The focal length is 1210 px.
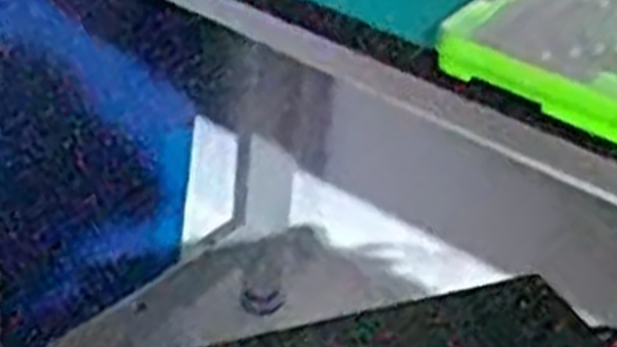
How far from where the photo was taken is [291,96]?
4.640ft

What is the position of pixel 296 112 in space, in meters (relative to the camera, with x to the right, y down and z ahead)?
(-0.014, -0.071, 1.426)

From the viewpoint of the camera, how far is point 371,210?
1.491 m

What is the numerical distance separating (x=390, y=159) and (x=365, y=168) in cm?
3.4

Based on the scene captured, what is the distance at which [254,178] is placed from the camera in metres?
1.465

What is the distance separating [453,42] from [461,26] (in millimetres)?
10

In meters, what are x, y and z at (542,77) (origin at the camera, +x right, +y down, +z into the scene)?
(0.093, -0.038, 0.487)

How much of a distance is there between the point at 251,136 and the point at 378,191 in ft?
0.554

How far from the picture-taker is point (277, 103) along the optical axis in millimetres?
1417

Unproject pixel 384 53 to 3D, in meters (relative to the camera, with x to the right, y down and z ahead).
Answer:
(0.033, -0.053, 0.537)

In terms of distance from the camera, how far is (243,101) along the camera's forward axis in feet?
4.638

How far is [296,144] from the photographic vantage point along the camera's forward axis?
1.450 metres

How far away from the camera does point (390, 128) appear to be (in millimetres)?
1443

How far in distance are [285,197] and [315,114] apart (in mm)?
116

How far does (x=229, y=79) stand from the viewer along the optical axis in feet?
4.576

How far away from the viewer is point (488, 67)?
0.503 m
